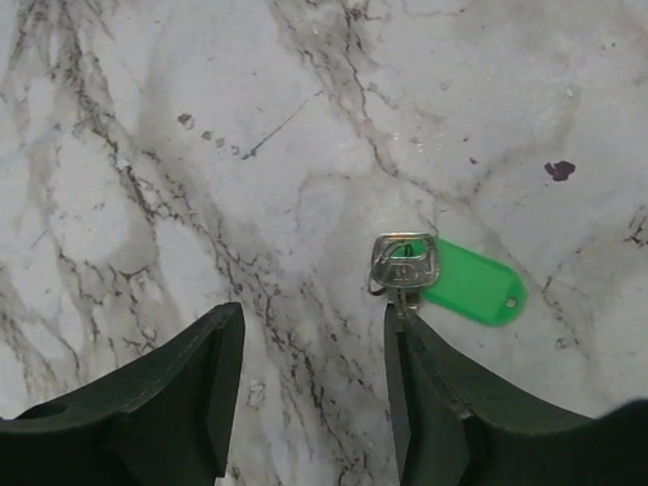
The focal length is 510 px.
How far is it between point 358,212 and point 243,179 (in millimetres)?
53

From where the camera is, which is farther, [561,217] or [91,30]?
[91,30]

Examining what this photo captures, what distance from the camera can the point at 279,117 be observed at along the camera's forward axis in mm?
214

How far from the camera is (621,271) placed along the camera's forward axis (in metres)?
0.166

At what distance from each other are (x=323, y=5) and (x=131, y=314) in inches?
6.18

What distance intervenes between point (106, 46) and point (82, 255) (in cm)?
10.3

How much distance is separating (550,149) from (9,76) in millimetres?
267

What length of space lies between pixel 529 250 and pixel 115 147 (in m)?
0.188

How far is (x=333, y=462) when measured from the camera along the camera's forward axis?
0.608 feet

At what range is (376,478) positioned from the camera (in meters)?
0.180

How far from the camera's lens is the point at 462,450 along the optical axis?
6.5cm

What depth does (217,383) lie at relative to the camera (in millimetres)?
120

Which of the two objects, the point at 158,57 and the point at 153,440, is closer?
the point at 153,440

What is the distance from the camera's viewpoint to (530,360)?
6.71 inches

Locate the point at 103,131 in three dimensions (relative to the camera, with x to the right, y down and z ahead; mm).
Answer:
(-105, -53, 242)

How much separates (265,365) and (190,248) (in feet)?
0.197

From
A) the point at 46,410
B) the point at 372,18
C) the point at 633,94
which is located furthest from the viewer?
the point at 372,18

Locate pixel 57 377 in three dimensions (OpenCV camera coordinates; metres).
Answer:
(-0.122, 0.061, 0.229)

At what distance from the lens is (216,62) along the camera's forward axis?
22.8 centimetres

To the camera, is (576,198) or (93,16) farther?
(93,16)

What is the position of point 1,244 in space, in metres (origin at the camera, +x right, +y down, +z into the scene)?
(-0.159, 0.001, 0.251)

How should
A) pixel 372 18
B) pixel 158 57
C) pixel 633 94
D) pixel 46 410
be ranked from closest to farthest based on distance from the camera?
pixel 46 410
pixel 633 94
pixel 372 18
pixel 158 57

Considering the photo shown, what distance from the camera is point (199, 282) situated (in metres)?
0.214
